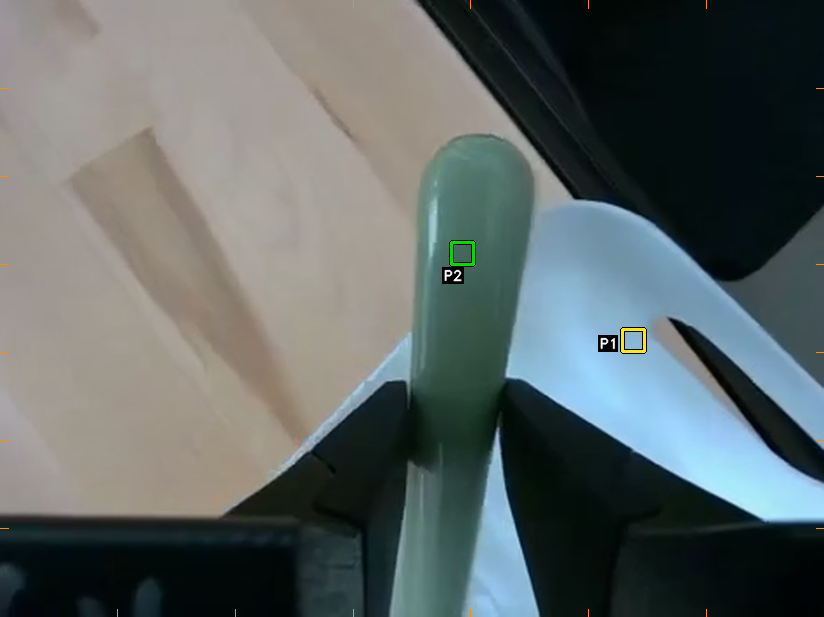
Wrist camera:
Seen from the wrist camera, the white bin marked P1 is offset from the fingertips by 6 cm to the right.
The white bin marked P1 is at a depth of 18 cm.
